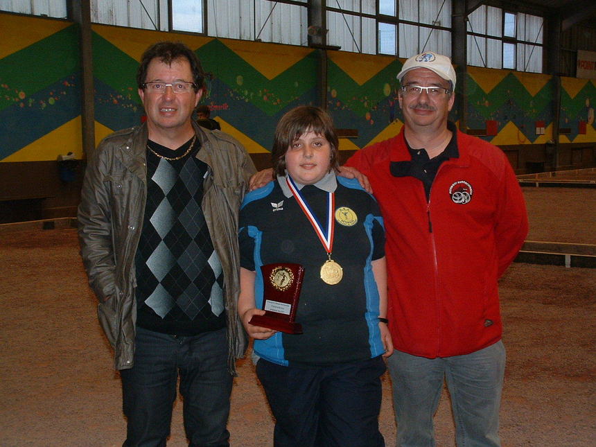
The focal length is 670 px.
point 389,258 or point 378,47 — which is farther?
point 378,47

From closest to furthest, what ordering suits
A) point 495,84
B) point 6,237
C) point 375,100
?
point 6,237, point 375,100, point 495,84

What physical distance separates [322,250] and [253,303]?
1.12ft

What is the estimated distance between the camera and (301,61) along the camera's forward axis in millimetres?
17594

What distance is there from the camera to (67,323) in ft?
17.7

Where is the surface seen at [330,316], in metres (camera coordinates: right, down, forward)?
(0.11, 0.31, 2.20)

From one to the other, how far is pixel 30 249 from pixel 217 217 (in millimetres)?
7298

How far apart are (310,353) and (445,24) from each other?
21309mm

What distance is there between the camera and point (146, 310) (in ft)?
7.57

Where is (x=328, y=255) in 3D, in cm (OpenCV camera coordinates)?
(10, 11, 221)

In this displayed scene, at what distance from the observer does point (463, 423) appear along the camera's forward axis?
243 cm

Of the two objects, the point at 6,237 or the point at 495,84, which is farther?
the point at 495,84

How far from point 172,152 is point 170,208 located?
20 cm

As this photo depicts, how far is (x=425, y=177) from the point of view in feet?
7.77

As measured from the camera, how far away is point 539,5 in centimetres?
2506

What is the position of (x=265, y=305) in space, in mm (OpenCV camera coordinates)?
(-108, 269, 2201)

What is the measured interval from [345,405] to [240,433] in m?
1.39

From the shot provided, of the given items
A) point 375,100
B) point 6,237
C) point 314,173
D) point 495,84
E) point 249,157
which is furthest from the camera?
point 495,84

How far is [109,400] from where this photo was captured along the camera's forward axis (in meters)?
3.83

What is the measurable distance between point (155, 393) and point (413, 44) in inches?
785

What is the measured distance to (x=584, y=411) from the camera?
355cm

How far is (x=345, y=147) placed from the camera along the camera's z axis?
18734mm

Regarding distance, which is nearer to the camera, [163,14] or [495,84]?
[163,14]
